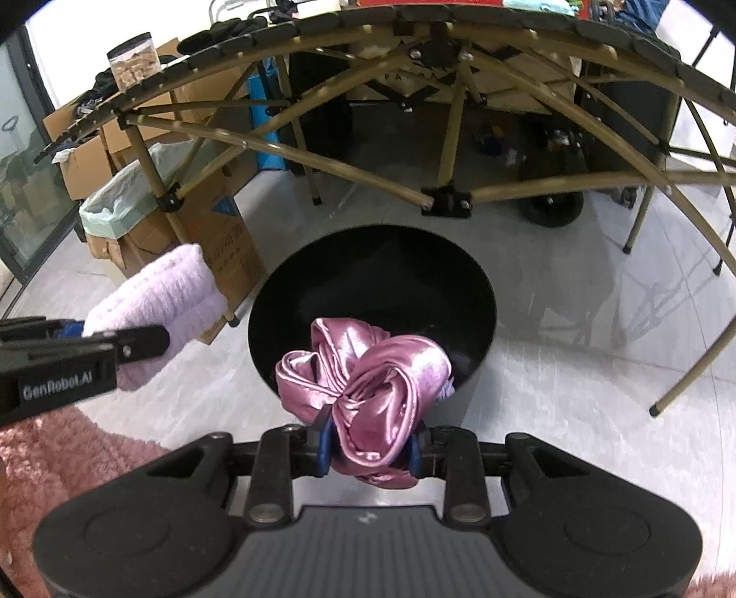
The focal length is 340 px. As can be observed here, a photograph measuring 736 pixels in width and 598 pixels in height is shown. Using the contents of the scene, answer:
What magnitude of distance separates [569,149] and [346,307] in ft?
2.054

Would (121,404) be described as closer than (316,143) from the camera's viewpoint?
Yes

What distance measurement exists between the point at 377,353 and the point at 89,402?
2.738ft

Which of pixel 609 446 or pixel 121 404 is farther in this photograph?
pixel 121 404

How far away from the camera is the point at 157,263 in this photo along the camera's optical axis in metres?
0.188

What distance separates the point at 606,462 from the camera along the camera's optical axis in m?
0.409

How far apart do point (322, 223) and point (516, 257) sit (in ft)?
1.559

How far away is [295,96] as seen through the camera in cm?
62.0

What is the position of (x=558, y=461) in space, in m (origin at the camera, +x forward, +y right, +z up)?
(0.074, 0.049, -0.033)

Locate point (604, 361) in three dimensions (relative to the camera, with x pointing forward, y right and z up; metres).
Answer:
(0.509, 0.423, -0.051)

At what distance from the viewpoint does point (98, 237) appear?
1.416 ft

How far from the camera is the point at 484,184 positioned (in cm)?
85.2

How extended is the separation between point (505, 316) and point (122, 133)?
1.224m

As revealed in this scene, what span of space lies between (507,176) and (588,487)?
101.7 cm

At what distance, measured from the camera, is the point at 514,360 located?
540 millimetres

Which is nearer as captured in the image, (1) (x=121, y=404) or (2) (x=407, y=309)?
(2) (x=407, y=309)

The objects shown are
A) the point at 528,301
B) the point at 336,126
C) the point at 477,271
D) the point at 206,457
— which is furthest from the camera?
the point at 336,126

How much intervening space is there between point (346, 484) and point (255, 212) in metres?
0.786

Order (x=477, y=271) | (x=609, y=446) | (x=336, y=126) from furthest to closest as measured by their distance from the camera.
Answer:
1. (x=336, y=126)
2. (x=609, y=446)
3. (x=477, y=271)

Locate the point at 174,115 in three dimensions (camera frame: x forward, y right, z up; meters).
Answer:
(0.678, -0.529, 0.591)

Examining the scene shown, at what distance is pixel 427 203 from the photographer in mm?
302

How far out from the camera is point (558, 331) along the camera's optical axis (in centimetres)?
55.8

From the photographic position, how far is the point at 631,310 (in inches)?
21.96
